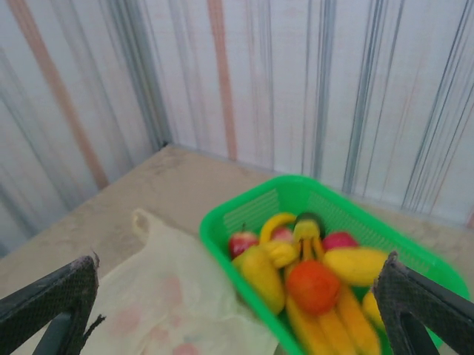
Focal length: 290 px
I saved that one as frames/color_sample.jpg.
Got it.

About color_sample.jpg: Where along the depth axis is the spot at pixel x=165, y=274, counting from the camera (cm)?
56.8 cm.
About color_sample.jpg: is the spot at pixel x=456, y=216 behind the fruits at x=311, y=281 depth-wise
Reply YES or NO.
YES
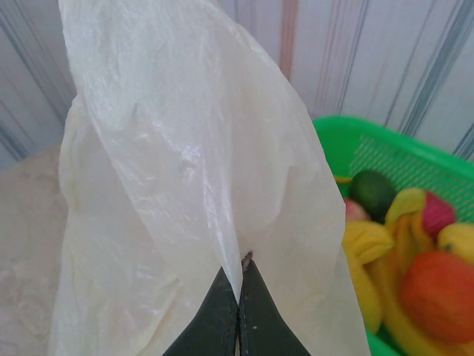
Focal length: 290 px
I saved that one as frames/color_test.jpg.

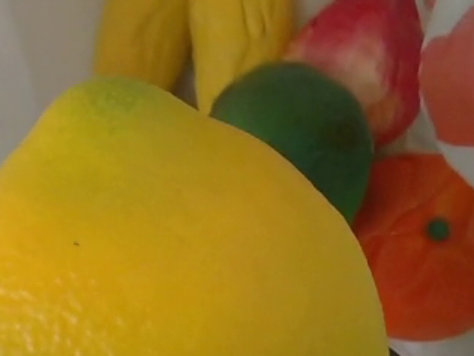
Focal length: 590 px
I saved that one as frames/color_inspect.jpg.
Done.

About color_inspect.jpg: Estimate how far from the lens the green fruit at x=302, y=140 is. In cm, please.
About 20.0 cm from the camera.
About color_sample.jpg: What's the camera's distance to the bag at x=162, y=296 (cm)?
Depth: 53.4 cm.
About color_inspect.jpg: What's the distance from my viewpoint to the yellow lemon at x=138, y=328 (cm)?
About 6.6 cm.
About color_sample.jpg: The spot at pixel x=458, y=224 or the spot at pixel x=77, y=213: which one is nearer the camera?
Looks like the spot at pixel x=458, y=224.
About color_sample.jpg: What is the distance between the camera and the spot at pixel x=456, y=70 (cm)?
It's roughly 48.7 cm from the lens.
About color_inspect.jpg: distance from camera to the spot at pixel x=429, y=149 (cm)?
About 23.8 cm from the camera.
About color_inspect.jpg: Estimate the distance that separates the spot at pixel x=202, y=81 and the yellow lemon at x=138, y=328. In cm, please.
I'd say 20.1 cm.
